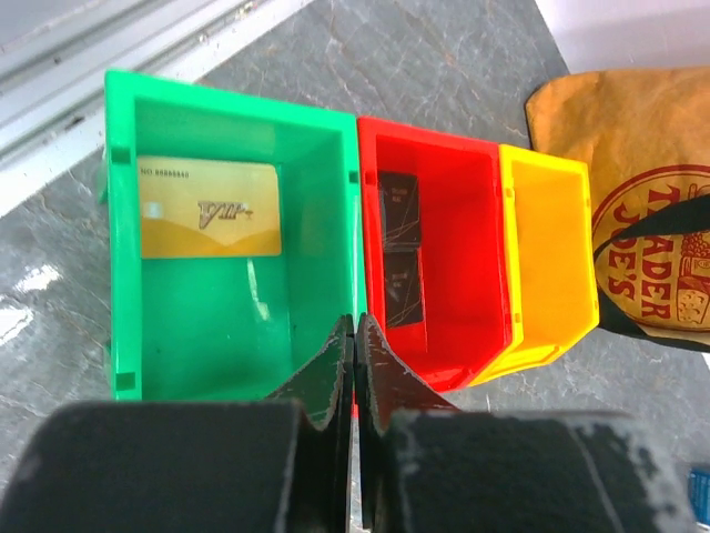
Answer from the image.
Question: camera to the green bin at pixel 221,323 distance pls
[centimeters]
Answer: 26.3 cm

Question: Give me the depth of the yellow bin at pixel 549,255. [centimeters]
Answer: 39.5 cm

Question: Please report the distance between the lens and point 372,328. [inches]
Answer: 5.0 in

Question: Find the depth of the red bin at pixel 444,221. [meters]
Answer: 0.335 m

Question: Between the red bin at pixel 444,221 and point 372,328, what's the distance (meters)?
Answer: 0.223 m

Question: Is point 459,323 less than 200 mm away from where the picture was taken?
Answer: No

